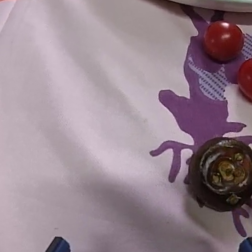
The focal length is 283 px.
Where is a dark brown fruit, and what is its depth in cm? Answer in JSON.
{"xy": [222, 174], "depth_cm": 15.5}
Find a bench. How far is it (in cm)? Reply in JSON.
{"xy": [60, 104], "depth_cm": 19.3}
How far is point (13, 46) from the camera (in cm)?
21.5
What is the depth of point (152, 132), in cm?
18.4
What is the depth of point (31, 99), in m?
0.20
